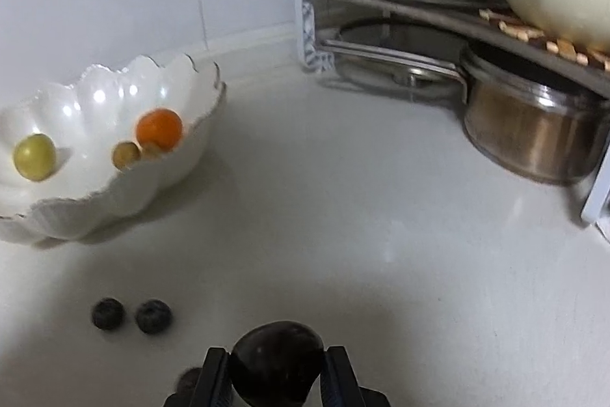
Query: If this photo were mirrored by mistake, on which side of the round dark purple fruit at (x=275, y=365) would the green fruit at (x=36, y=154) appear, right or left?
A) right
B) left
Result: A) right
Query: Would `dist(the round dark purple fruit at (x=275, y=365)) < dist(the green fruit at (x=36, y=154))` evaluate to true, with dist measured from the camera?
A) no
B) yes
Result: B) yes
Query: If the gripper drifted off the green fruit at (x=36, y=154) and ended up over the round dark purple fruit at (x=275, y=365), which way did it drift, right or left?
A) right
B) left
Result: A) right
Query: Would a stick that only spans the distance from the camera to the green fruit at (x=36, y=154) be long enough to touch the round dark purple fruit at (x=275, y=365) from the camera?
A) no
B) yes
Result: B) yes
